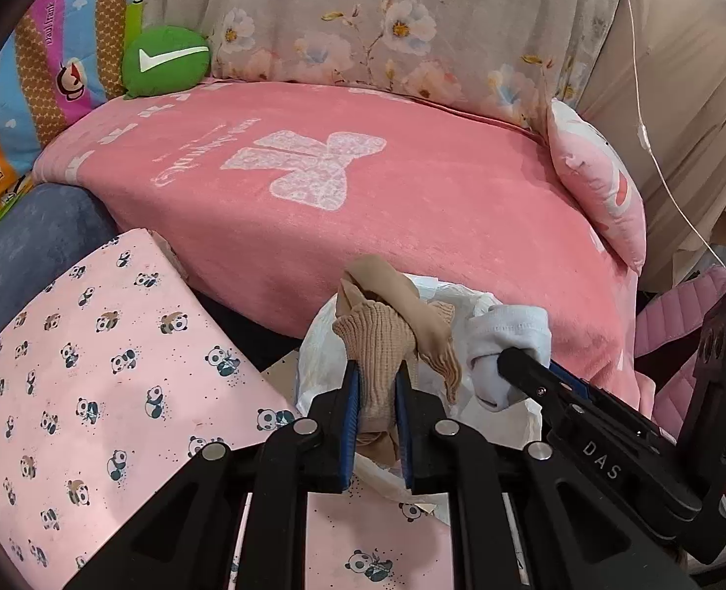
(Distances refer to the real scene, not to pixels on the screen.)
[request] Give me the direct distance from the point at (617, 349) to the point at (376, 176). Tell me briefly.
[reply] Around 45.8 cm, point to point.
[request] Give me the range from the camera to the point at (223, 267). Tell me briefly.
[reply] Estimated at 43.4 cm.
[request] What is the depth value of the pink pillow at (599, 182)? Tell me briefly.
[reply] Roughly 43.4 cm.
